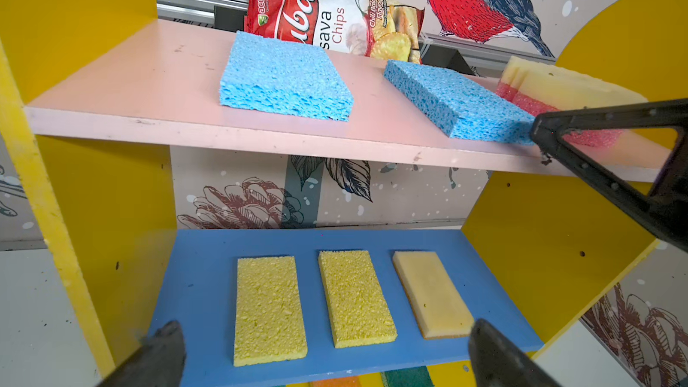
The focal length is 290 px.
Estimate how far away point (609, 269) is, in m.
0.32
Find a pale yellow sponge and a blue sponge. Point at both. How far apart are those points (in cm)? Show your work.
Pale yellow sponge: at (271, 338), depth ≈ 31.2 cm
Blue sponge: at (279, 77), depth ≈ 17.6 cm
Gap in the image plane ≈ 22.6 cm
Depth gap = 31.2 - 17.6 = 13.6 cm
Straight-line distance = √(gap in the image plane² + depth gap²) = √(22.6² + 13.6²) = 26.4 cm
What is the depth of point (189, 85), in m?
0.17
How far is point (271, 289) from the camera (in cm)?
35.8
